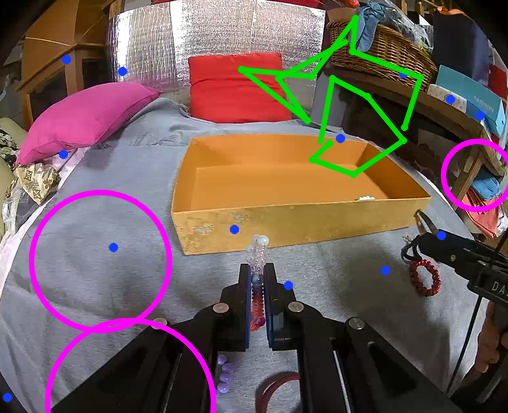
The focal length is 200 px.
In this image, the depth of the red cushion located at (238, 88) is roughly 26.5 inches.
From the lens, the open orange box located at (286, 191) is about 11.9 inches away.
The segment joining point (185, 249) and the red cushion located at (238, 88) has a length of 27.5 inches.
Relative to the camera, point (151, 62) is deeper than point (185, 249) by 16.8 inches.
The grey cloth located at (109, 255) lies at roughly 7.7 inches from the camera.
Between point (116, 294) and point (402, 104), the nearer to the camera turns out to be point (116, 294).
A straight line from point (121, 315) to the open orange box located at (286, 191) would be 10.8 inches long.
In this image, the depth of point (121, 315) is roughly 5.6 inches.
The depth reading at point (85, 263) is 7.0 inches.
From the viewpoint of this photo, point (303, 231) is 8.2 inches away.
